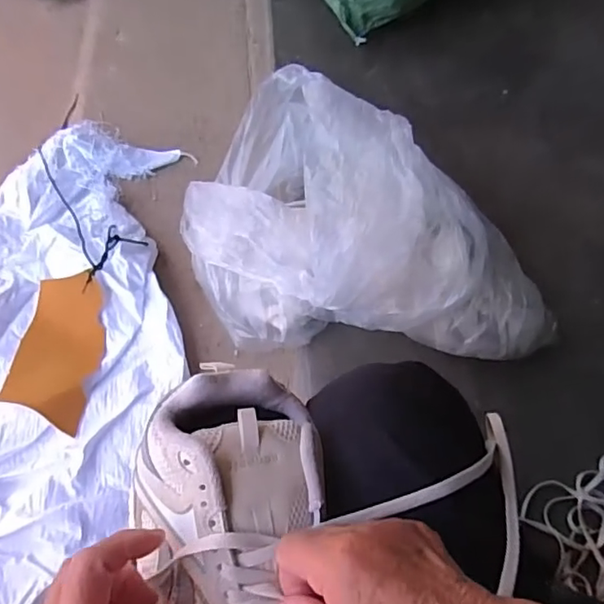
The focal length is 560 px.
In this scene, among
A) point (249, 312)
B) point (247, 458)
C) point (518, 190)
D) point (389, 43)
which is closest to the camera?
point (247, 458)

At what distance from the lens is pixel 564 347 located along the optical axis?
842mm

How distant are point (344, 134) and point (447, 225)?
174 millimetres

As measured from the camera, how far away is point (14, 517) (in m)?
0.70

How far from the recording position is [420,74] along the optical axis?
3.773ft

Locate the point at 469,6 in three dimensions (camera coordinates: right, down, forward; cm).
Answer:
(37.6, -66.3, 125.9)

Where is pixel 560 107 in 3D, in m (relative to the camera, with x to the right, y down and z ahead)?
(0.520, -0.393, 1.127)

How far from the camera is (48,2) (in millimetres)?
1327

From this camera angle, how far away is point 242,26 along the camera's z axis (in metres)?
1.24

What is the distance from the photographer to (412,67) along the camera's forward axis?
3.817 ft

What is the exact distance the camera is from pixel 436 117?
108.5cm

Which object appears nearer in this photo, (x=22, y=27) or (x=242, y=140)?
(x=242, y=140)

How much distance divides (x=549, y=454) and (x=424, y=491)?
54.9 cm

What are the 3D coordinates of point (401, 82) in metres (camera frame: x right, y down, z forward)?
(0.202, -0.445, 1.135)

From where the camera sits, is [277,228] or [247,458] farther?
[277,228]

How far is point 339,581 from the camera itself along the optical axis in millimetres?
260

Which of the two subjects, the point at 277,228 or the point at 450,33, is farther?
the point at 450,33

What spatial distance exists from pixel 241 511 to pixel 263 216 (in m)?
0.49

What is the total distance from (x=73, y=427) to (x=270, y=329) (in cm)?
30.1

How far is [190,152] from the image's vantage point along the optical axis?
106.4cm

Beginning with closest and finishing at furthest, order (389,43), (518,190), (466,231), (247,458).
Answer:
(247,458), (466,231), (518,190), (389,43)

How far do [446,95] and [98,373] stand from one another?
2.752ft

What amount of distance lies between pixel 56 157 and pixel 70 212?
0.403 ft
